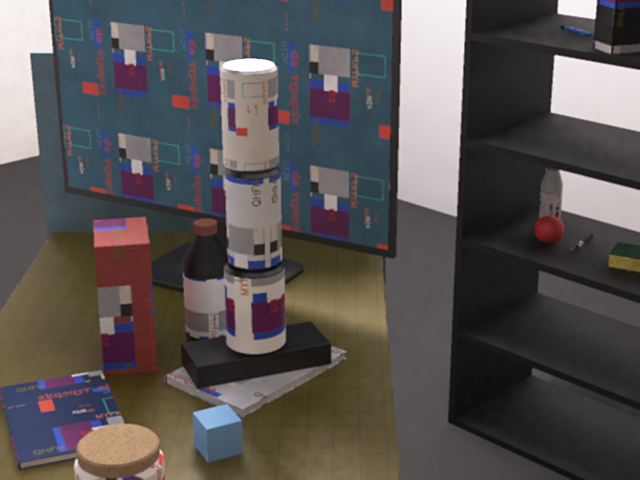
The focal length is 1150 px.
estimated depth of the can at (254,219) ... 1.36 m
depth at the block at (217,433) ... 1.26 m
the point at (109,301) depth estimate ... 1.42 m
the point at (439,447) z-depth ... 2.55 m
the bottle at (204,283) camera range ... 1.49 m
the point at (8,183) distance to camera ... 4.30 m
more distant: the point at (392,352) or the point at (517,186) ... The point at (392,352)
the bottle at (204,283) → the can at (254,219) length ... 0.17 m
